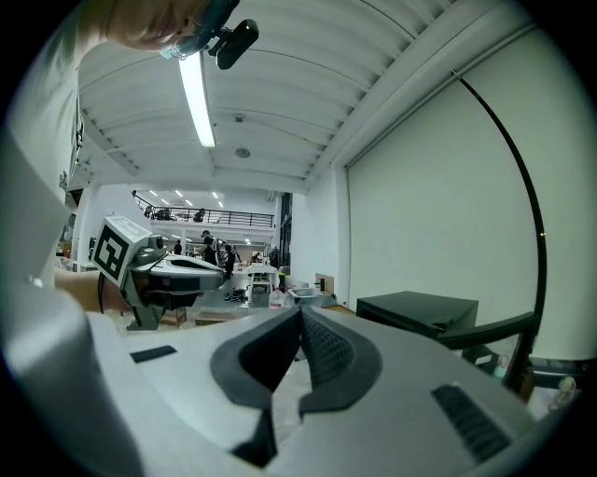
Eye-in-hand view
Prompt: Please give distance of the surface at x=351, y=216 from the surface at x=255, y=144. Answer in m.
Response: ~1.86 m

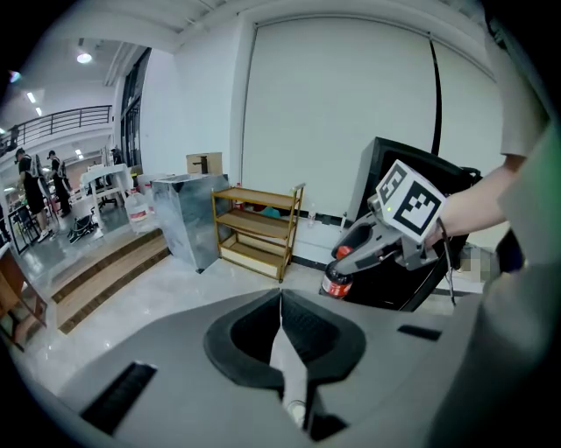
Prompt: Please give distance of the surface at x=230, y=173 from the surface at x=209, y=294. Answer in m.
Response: ~1.09 m

